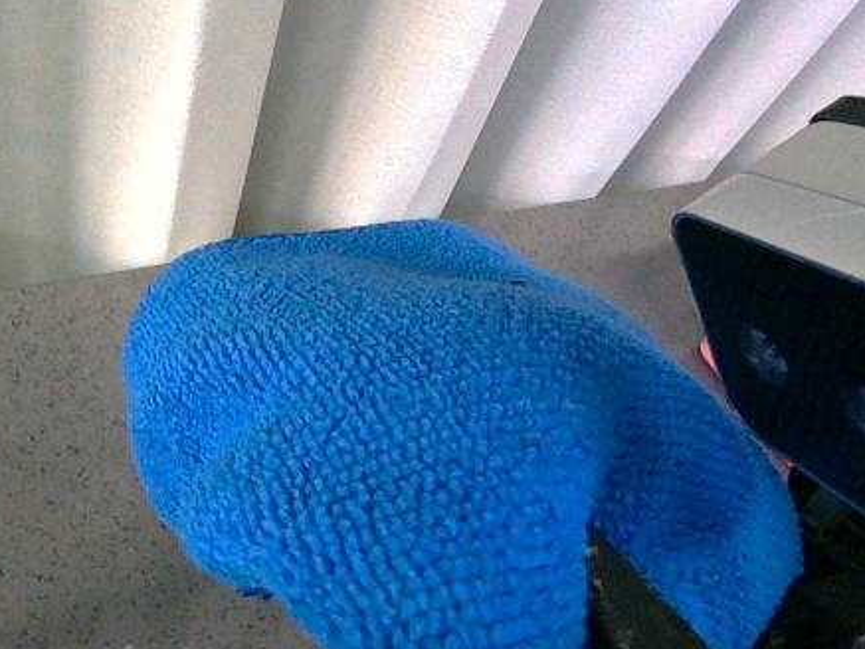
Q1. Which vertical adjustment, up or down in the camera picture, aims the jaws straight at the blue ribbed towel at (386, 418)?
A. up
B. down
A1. A

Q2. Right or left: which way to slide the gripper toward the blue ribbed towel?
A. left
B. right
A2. A

